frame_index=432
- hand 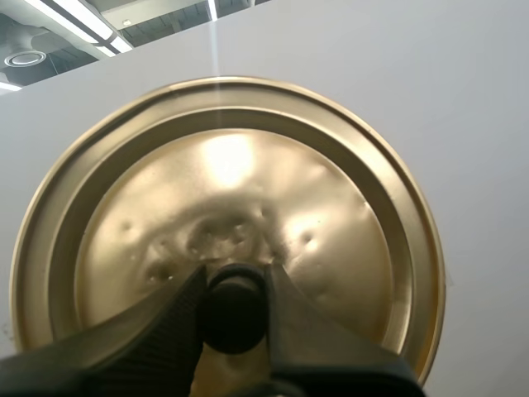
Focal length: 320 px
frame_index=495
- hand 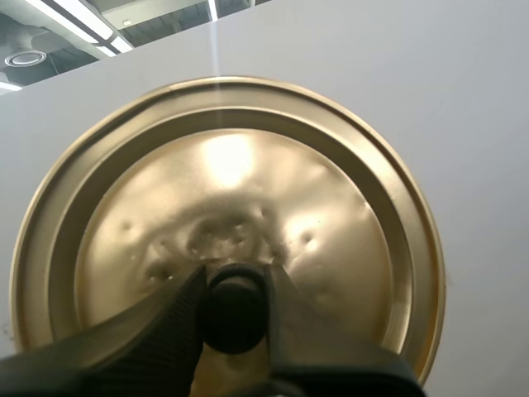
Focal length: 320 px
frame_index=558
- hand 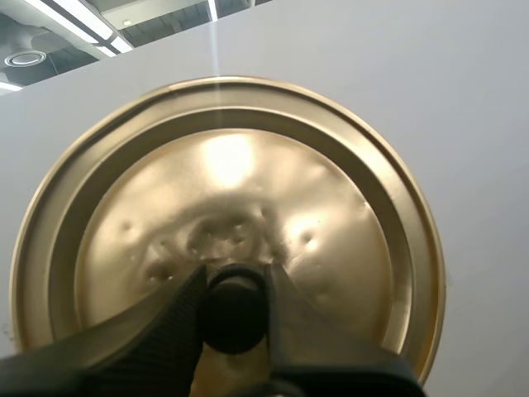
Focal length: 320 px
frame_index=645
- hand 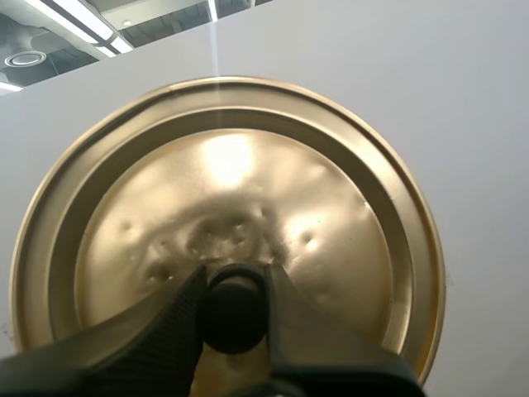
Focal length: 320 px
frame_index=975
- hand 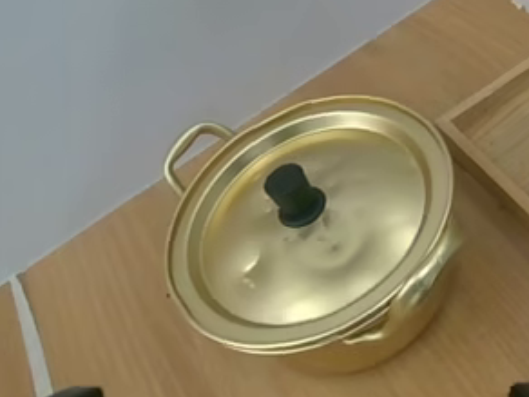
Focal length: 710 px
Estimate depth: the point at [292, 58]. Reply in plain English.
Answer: I'd say 56.8 cm.
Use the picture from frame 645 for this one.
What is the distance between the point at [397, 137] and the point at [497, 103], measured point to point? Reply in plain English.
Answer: Looks like 10.0 cm.
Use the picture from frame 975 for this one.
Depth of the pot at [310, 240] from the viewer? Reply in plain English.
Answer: Close to 36.8 cm.
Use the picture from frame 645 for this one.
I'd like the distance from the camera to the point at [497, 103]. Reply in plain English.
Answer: It's 29.1 cm away.
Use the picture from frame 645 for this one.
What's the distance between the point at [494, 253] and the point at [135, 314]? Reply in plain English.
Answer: Best guess: 29.5 cm.
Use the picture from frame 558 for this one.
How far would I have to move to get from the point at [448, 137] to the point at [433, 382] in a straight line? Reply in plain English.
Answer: Best guess: 20.6 cm.
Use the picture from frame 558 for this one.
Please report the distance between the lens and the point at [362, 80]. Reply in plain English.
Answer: Roughly 29.1 cm.
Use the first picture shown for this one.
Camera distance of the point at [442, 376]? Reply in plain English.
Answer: Somewhere near 25.4 cm.
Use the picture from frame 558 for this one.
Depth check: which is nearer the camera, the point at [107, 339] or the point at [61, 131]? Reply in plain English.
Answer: the point at [107, 339]
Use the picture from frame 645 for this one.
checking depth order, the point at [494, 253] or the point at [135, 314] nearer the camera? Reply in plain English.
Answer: Should be the point at [135, 314].
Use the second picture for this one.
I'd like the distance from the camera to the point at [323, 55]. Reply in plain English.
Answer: The depth is 29.3 cm.
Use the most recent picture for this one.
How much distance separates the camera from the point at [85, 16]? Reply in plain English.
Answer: 49.4 cm.
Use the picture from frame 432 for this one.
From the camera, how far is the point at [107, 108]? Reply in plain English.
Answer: That's 27.7 cm.
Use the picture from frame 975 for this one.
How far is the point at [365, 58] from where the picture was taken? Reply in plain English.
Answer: Its depth is about 57.1 cm.
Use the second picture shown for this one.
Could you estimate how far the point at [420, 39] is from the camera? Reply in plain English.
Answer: 29.9 cm, roughly.
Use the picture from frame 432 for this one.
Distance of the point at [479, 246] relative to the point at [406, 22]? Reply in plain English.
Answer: I get 21.6 cm.
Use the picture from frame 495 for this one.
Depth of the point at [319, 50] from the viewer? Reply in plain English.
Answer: 29.3 cm from the camera.
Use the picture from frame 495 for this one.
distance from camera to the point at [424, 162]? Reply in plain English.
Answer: It's about 28.3 cm away.
